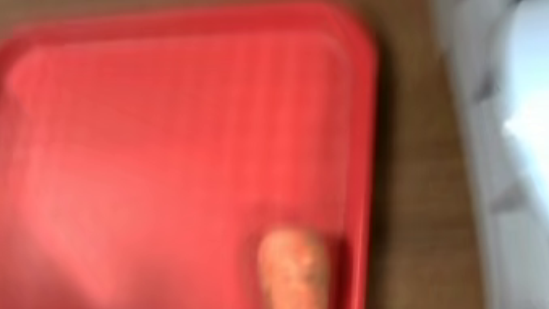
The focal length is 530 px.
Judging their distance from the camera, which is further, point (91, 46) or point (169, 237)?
point (91, 46)

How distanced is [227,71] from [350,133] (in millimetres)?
94

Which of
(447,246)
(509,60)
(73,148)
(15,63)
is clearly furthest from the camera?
(15,63)

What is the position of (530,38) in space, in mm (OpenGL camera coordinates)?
(89, 41, -196)

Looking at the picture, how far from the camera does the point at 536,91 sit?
0.612ft

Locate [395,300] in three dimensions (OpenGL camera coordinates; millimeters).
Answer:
(65, -80, -293)

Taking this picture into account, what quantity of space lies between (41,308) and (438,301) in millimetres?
250

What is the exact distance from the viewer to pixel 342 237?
0.304 meters

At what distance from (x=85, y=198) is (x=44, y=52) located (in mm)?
128

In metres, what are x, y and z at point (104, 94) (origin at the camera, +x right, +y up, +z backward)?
(-0.123, 0.043, -0.371)

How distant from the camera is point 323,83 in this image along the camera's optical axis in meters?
0.334

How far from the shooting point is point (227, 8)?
1.163ft

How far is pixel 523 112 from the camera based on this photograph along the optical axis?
0.616ft

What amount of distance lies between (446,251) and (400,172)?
0.164 ft

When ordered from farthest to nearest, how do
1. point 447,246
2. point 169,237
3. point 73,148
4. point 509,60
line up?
point 73,148 → point 169,237 → point 447,246 → point 509,60

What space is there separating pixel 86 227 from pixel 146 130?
7.8cm

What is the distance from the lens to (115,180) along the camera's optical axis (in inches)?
13.77

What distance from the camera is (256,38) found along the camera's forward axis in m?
0.354

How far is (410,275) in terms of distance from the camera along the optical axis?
294 mm

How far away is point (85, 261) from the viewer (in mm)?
339

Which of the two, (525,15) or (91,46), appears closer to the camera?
(525,15)

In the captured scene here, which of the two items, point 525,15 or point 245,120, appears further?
point 245,120
